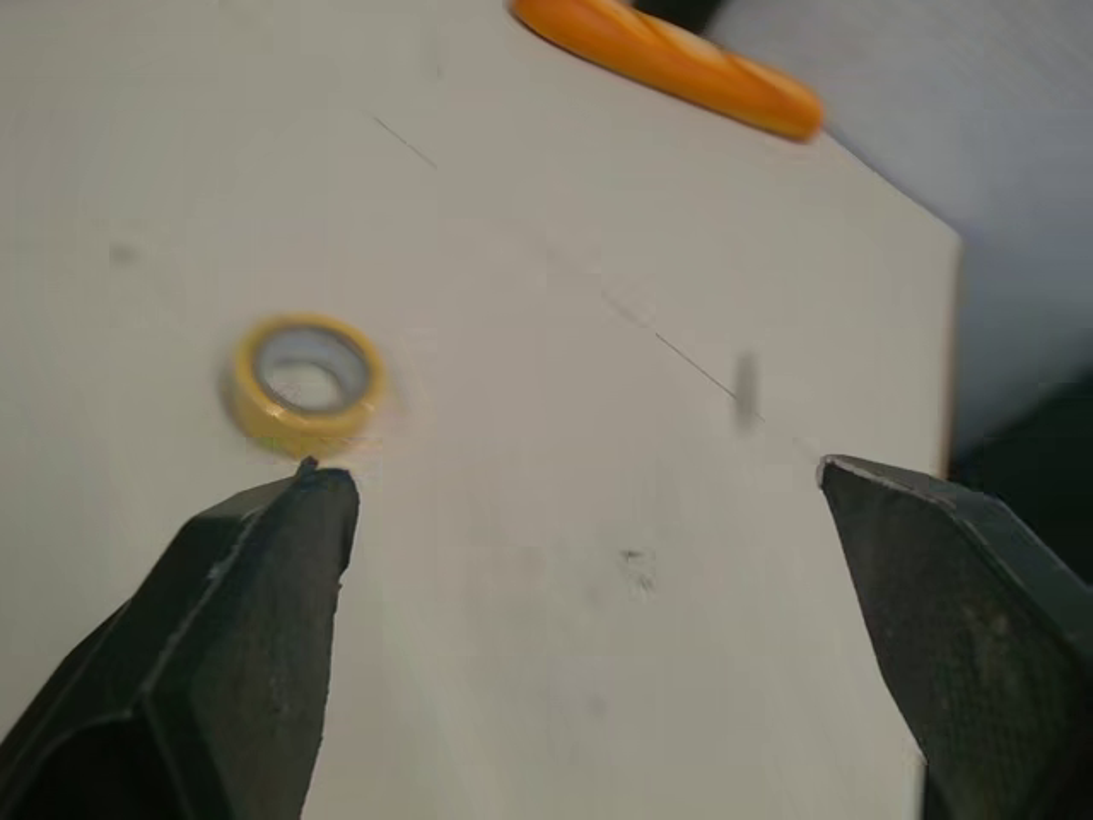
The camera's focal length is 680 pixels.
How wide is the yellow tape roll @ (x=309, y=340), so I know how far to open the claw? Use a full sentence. The span of the yellow tape roll @ (x=309, y=340) from edge to edge is 4 cm.
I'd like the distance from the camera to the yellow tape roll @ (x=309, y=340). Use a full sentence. From the viewpoint of this photo, the yellow tape roll @ (x=309, y=340) is 22 cm away.
